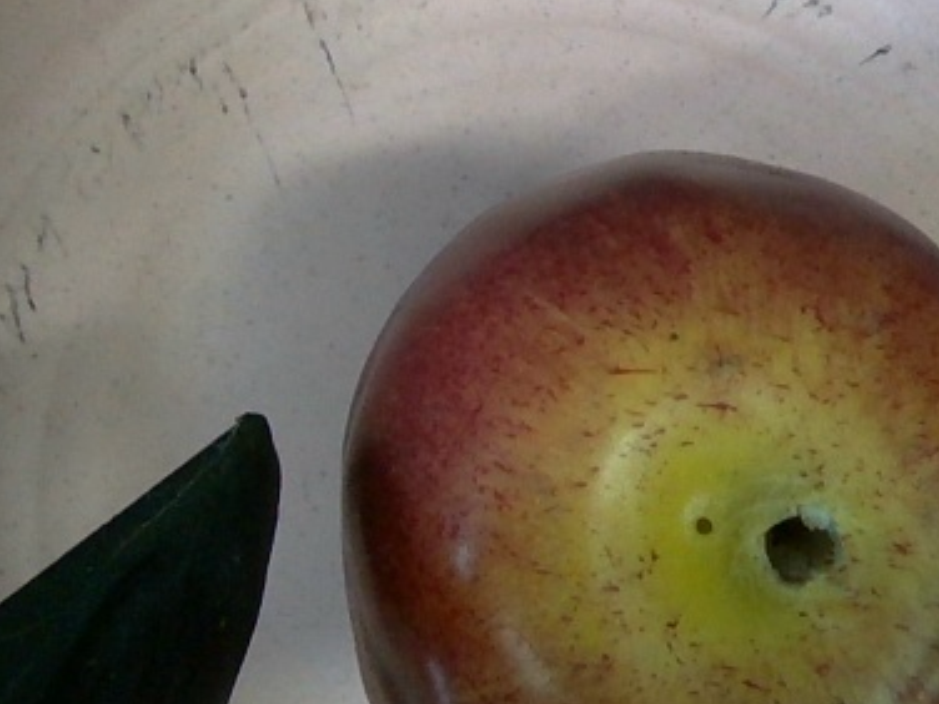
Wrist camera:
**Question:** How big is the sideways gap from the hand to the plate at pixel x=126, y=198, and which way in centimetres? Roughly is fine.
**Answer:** left 8 centimetres

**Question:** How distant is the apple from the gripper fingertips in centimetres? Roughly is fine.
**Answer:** about 2 centimetres

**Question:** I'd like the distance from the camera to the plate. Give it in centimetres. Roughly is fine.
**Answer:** about 16 centimetres

